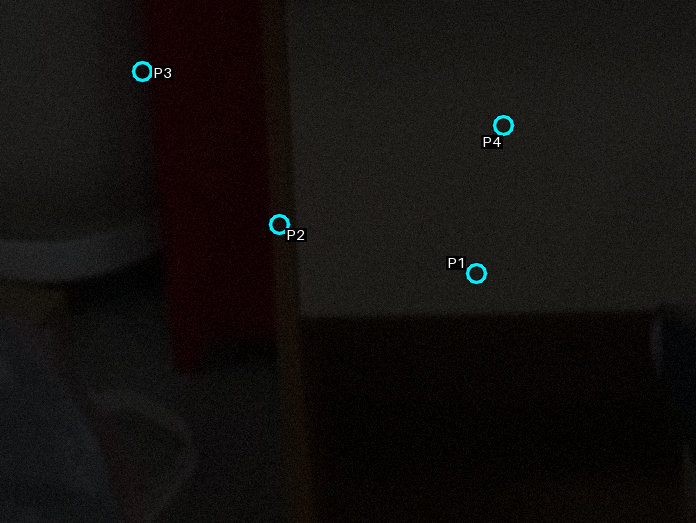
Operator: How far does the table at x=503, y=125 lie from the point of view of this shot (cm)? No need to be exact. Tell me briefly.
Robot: The depth is 42 cm.
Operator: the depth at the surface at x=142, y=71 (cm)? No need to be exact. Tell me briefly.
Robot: The depth is 105 cm.
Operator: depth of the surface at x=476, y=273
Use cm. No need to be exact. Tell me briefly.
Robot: I'd say 45 cm.
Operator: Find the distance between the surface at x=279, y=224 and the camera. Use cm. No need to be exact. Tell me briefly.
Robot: Somewhere near 44 cm.
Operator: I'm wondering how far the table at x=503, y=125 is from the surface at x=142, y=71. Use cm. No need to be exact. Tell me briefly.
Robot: Just about 73 cm.
